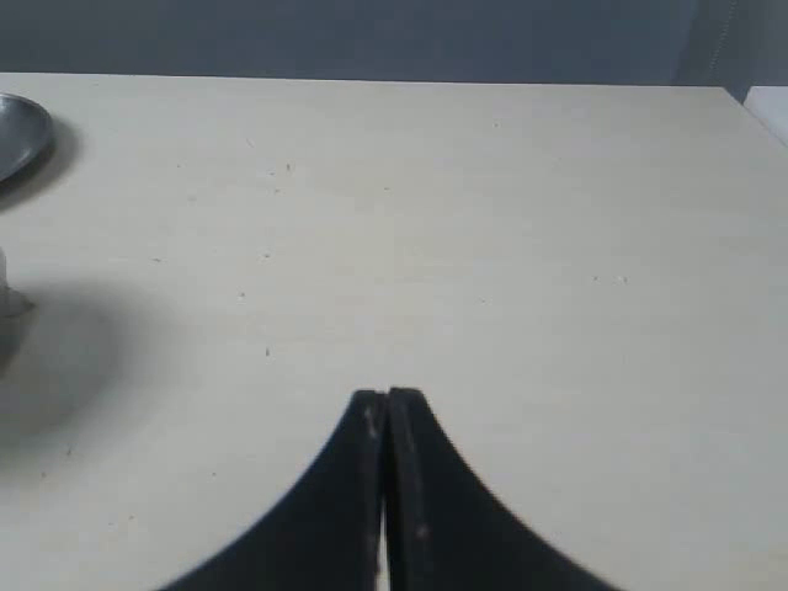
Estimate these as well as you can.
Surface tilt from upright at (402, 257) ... 90°
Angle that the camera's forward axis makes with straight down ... 47°
